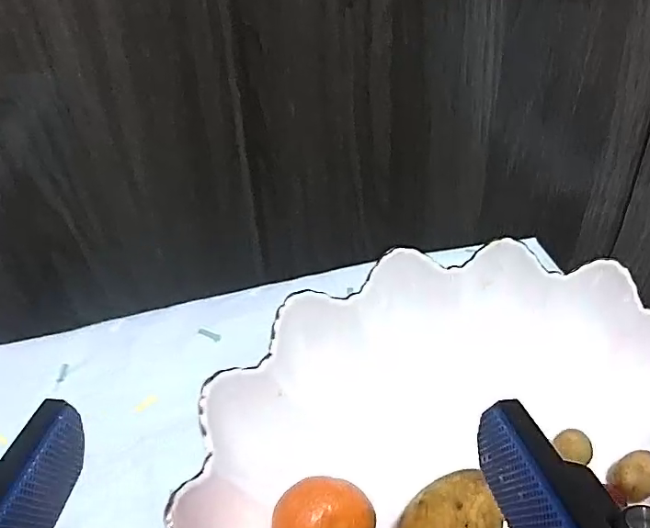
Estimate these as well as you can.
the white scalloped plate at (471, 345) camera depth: 30.5 cm
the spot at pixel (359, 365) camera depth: 29.2 cm
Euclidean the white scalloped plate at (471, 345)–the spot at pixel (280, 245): 39.4 cm
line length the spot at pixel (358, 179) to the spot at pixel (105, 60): 25.2 cm
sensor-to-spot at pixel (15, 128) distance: 36.9 cm
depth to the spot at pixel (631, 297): 27.9 cm
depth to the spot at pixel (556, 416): 28.8 cm
